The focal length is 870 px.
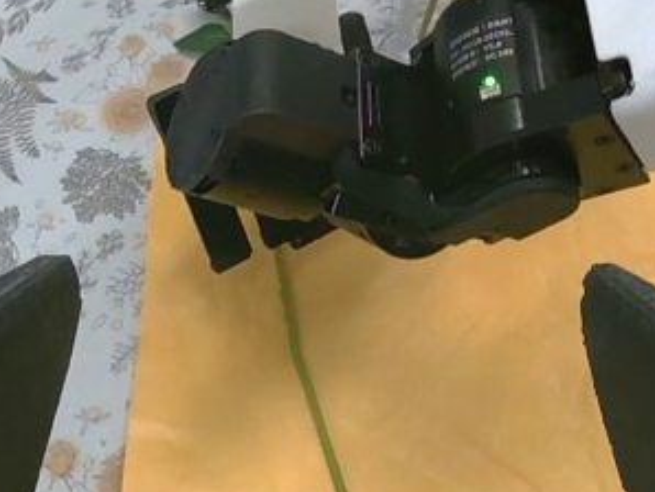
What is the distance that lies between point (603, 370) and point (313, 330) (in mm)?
396

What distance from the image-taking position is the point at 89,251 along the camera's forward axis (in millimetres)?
557

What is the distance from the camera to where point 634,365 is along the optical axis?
124 mm

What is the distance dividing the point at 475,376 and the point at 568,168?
247 mm

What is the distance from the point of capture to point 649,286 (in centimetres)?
12.6

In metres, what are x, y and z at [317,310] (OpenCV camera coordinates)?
(-0.006, 0.039, 0.535)

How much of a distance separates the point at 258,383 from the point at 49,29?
316mm

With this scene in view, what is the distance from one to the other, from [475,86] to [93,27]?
16.61 inches

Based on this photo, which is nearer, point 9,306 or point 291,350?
point 9,306

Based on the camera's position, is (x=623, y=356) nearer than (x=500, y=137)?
Yes

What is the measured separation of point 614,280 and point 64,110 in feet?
1.74

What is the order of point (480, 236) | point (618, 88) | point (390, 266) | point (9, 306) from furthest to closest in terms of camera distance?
point (390, 266)
point (480, 236)
point (618, 88)
point (9, 306)

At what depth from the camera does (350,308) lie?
53.6 cm

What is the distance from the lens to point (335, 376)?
0.52 metres

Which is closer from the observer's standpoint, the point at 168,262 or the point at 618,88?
the point at 618,88

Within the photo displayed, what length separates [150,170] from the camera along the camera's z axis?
22.91 inches

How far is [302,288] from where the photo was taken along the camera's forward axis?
542 millimetres

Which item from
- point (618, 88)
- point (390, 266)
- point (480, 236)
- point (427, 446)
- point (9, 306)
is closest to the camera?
point (9, 306)

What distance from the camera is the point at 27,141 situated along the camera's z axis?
59.2cm

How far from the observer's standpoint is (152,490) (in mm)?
490

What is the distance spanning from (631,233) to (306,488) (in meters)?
0.26

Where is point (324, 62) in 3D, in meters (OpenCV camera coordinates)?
(-0.001, -0.067, 0.309)

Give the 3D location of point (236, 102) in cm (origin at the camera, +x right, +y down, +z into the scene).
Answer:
(-3.1, -5.0, 29.4)
